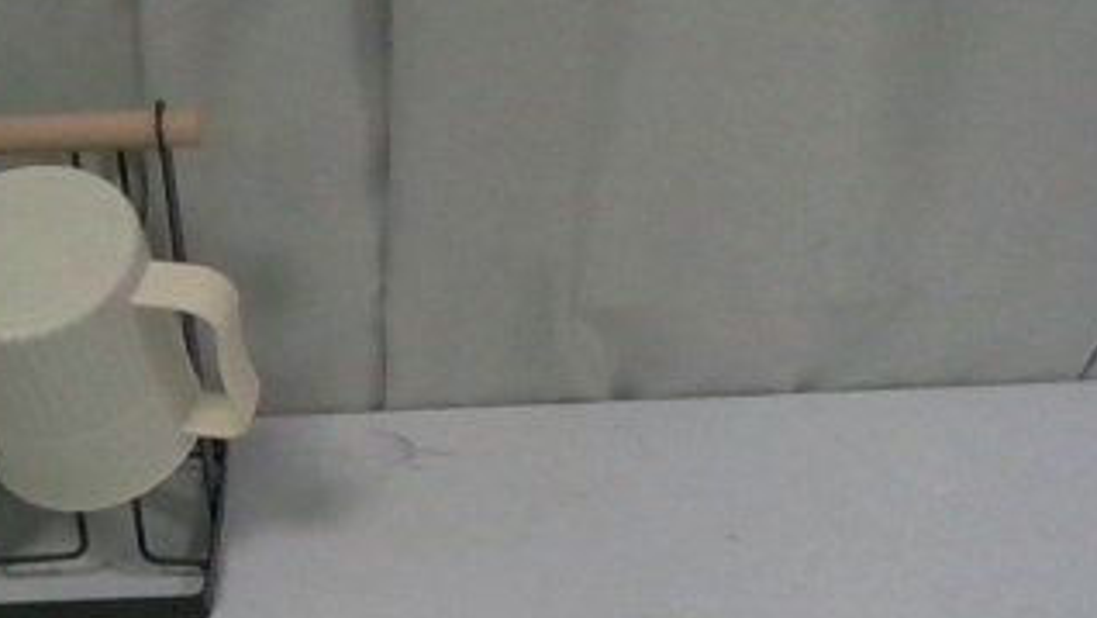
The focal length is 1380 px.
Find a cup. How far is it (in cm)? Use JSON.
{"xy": [43, 298], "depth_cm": 41.6}
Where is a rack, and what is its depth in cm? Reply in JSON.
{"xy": [105, 571], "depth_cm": 53.5}
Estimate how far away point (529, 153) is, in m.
0.552
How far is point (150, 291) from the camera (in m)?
0.426
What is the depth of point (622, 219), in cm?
57.8
